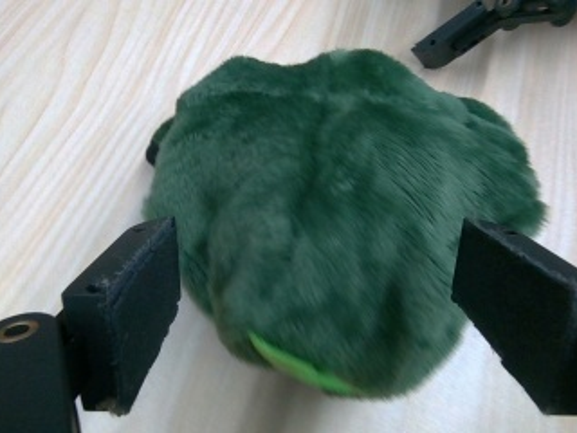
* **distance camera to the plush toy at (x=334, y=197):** 13.2 centimeters
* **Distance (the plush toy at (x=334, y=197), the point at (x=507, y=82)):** 16.9 centimeters
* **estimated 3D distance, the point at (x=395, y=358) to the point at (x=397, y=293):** 2.0 centimeters
